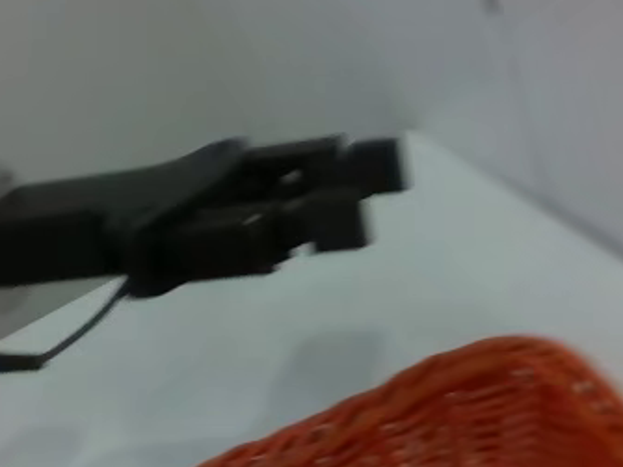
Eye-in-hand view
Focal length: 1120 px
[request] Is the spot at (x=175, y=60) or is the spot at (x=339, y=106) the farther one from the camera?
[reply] The spot at (x=175, y=60)
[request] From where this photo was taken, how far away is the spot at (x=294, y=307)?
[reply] 66.0 cm
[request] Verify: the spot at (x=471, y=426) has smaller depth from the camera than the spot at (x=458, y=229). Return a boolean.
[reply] True
